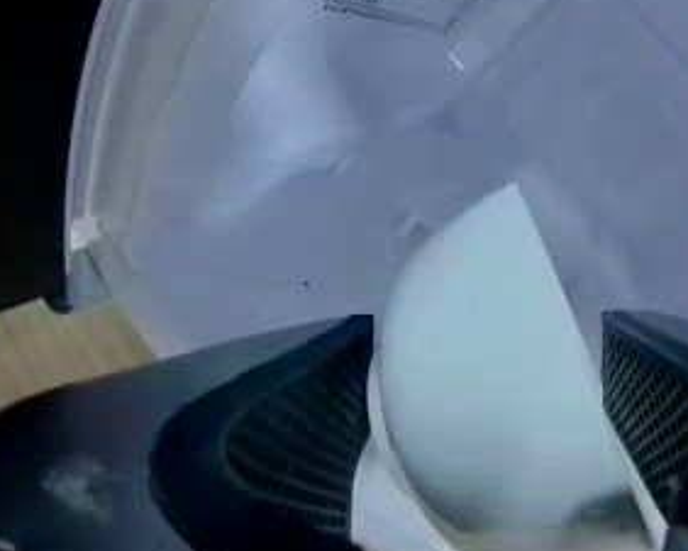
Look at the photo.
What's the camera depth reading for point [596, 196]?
0.250 metres
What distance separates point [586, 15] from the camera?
0.179 metres
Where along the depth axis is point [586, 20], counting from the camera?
0.181 metres
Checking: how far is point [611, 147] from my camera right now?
0.223 metres
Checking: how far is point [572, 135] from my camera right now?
0.234 metres
